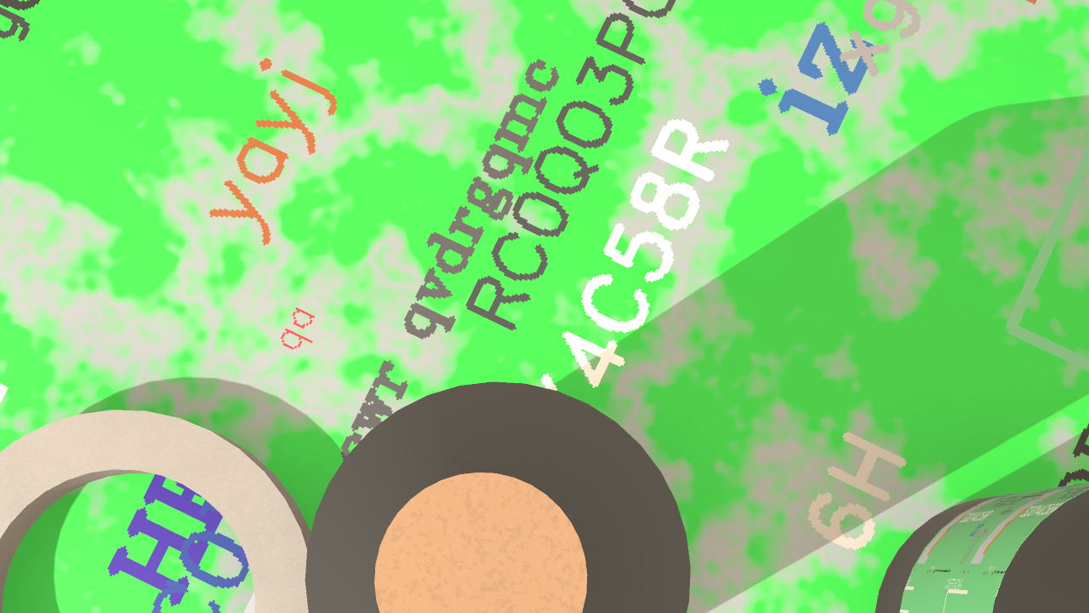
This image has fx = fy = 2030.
The camera is separated from the surface at [0, 609] by 58.1 cm.
The camera is separated from the surface at [1020, 529] by 45.0 cm.
The camera is separated from the surface at [464, 282] by 59.5 cm.
The camera is separated from the surface at [491, 517] by 28.7 cm.
The camera is separated from the surface at [954, 594] by 47.9 cm.
The camera is separated from the surface at [424, 518] by 28.7 cm.
From the lens, the surface at [784, 286] is about 59.5 cm away.
As the crow flies, the surface at [954, 594] to the surface at [424, 518] is 22.6 cm.
